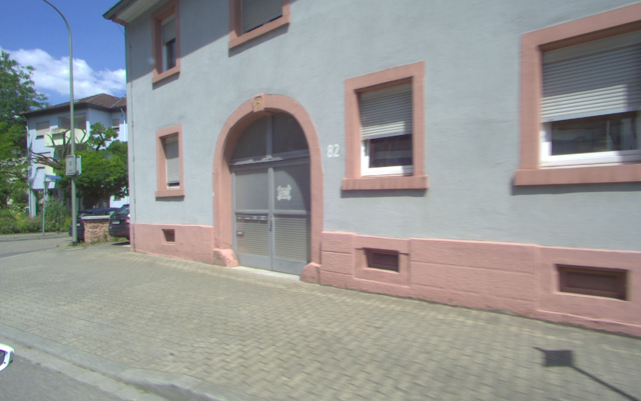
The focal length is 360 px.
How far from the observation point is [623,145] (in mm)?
3984

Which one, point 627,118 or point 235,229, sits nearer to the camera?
point 627,118

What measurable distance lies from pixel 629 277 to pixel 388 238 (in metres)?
2.79

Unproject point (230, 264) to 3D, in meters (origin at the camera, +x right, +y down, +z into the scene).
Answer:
(-1.99, 1.38, 7.96)

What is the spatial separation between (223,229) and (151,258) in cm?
259

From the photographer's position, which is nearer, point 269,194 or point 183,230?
point 269,194

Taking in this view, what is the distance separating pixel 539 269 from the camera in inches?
158

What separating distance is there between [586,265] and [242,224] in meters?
6.46

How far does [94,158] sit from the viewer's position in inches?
859

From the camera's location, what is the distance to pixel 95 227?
13995 mm

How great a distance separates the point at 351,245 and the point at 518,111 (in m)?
2.93

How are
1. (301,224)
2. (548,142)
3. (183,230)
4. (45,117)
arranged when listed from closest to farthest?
1. (548,142)
2. (301,224)
3. (183,230)
4. (45,117)

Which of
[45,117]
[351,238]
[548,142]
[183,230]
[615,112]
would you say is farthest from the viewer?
[45,117]

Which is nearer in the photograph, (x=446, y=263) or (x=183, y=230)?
(x=446, y=263)

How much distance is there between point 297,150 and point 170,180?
475 centimetres

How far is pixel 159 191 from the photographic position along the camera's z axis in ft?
32.5

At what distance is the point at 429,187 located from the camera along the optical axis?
4.93 m

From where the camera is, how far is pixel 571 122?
430cm

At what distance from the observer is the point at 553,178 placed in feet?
13.1

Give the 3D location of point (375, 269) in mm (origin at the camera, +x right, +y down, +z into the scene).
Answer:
(862, 1030, 5540)

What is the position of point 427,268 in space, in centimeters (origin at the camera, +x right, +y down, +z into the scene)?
(147, 90, 487)

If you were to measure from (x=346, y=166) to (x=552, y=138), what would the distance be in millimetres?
2858

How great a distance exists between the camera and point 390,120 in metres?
5.55
